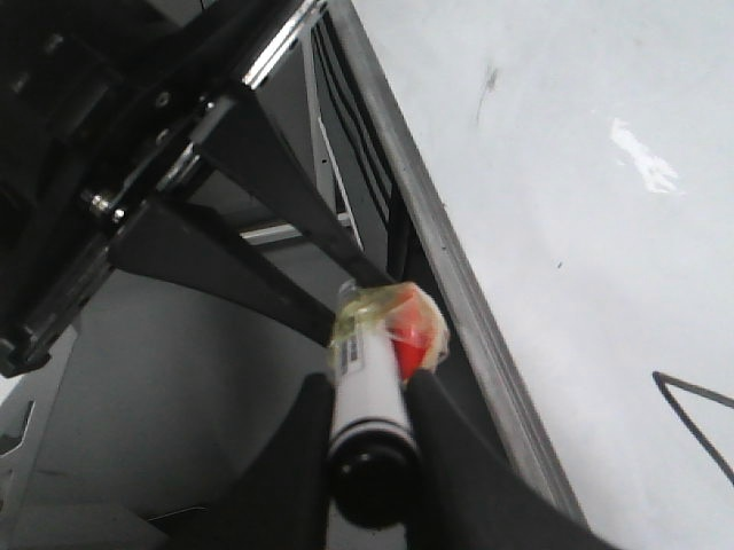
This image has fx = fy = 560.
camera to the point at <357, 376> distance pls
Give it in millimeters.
The point at <357, 376> is at a depth of 105mm.
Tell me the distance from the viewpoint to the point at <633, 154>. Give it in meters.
The point at <633, 154> is at a depth of 0.231m.
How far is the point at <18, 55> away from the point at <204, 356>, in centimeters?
Measured in 3D, the distance from the point at <18, 55> to the point at <204, 356> is 95.8cm.
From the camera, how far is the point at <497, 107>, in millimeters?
The range from the camera to the point at <497, 107> is 290mm.
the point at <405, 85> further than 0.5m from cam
No.
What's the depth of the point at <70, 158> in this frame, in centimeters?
The estimated depth of the point at <70, 158> from the camera is 14.4cm.
